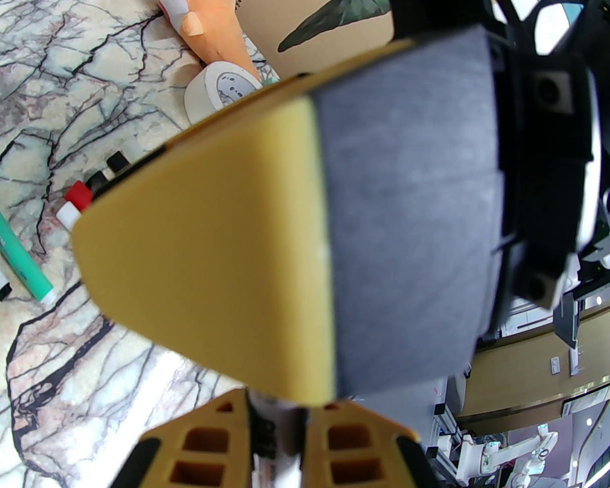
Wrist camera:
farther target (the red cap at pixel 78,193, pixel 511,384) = Pixel 511,384.
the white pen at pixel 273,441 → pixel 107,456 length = 183 millimetres.
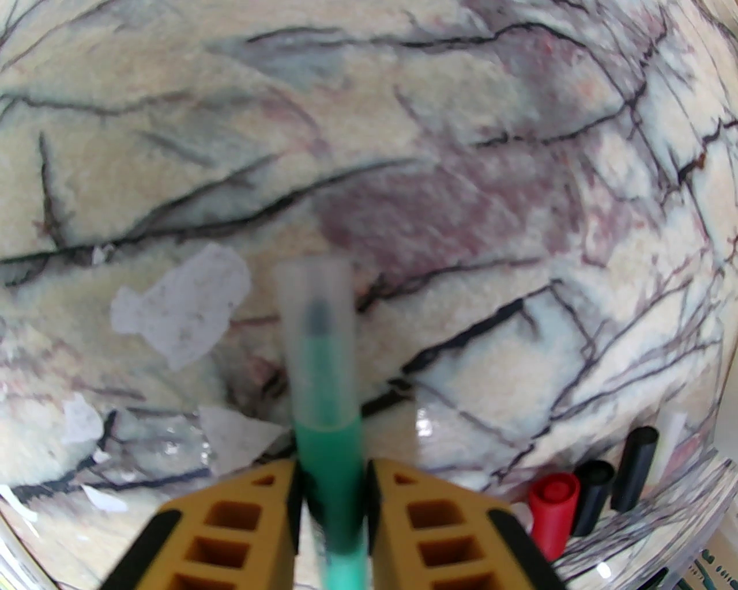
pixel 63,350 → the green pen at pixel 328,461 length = 73 millimetres.
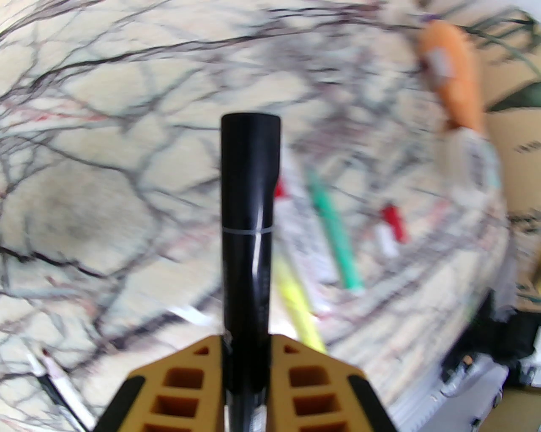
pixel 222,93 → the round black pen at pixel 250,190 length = 180 millimetres.
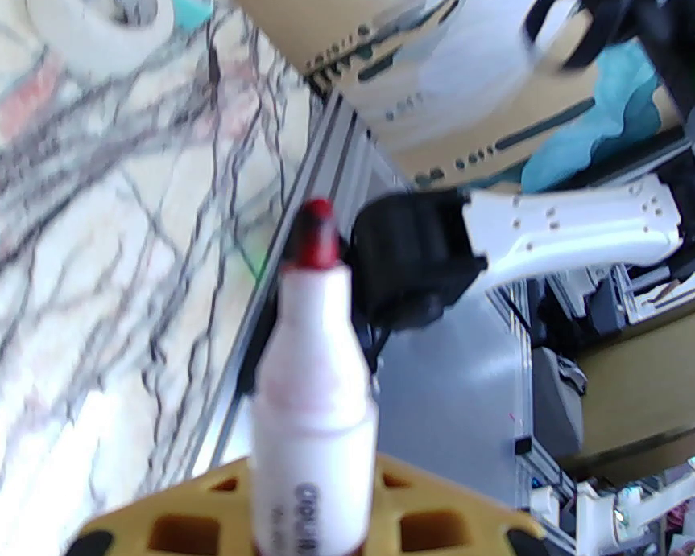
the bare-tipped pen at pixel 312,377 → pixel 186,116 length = 381 millimetres.
